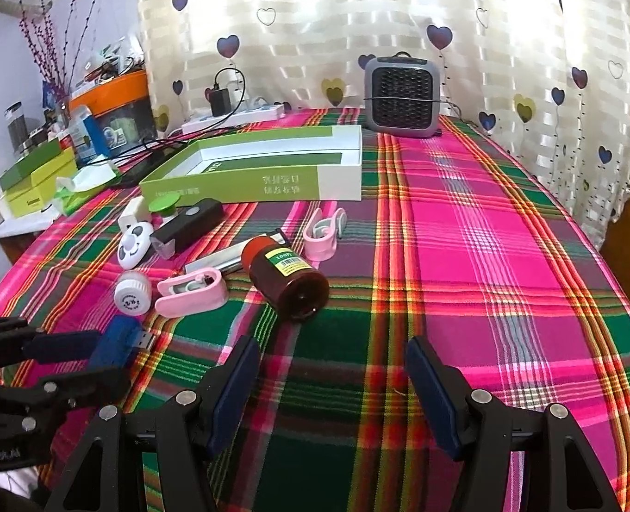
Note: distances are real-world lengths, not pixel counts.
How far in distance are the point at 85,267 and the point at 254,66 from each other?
610mm

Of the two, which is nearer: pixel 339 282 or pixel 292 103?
pixel 339 282

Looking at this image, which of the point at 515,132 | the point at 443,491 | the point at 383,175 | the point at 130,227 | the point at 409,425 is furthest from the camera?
the point at 515,132

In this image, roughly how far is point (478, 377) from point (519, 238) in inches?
5.62

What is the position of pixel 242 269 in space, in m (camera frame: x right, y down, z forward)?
(-0.050, 0.009, 0.193)

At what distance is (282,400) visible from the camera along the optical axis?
11.8 centimetres

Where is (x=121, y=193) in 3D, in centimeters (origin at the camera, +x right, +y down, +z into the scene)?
(-30.3, -10.0, 36.2)

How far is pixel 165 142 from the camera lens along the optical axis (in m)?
0.595

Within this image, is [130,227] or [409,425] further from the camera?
[130,227]

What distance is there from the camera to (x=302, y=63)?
0.574 meters

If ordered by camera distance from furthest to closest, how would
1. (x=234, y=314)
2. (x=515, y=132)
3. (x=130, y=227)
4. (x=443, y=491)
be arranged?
(x=515, y=132)
(x=130, y=227)
(x=234, y=314)
(x=443, y=491)

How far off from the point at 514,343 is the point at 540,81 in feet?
2.332

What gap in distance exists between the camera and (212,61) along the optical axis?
0.587 meters

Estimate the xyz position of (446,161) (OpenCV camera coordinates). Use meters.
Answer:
(0.167, -0.123, 0.323)

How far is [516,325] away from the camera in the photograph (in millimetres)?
131

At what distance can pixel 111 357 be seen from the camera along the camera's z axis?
0.124 m

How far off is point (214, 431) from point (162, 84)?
2.622 feet

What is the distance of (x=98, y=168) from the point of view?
0.385 metres

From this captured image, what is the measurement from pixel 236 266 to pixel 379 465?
0.488ft

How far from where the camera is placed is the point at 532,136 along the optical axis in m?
0.527

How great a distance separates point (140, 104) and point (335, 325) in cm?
75.0

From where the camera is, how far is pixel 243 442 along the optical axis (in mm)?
102

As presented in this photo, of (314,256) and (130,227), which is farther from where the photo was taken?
(130,227)
